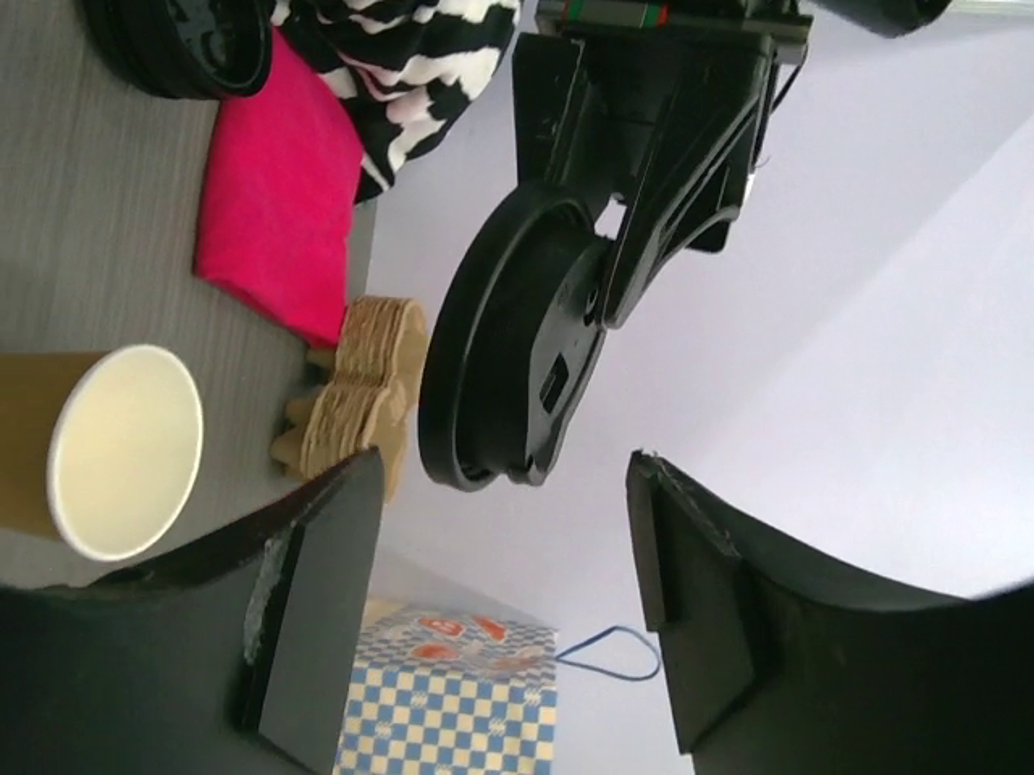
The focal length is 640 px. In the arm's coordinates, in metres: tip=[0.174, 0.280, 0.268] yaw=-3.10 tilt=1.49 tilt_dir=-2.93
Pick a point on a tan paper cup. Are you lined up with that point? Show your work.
Tan paper cup: pixel (102, 428)
Where the gripper would land if lowered straight down: (446, 458)
Offset right in the image ≈ 0.082 m (as if seen from straight overhead; perspective puts the point's pixel left of the landing spot)
Offset up in the image ≈ -0.088 m (as if seen from straight overhead; perspective puts the point's pixel above the landing spot)
Image right, in the arm's axes = (cos(yaw), sin(yaw)) = (cos(-3.10), sin(-3.10)) = (-0.999, -0.042)
Image up, in the arm's axes = (-sin(yaw), cos(yaw)) = (0.042, -0.999)
Move = offset right × image right + offset up × image up = 0.082 × (-0.999, -0.042) + (-0.088) × (0.042, -0.999) = (-0.086, 0.084) m
Target = tip + move = (0.174, 0.280) + (-0.086, 0.084) = (0.088, 0.364) m
Length of the move = √((-0.086)² + 0.084²) = 0.120 m
Lined up (within 0.02 m)? 0.120 ≥ 0.02, so no
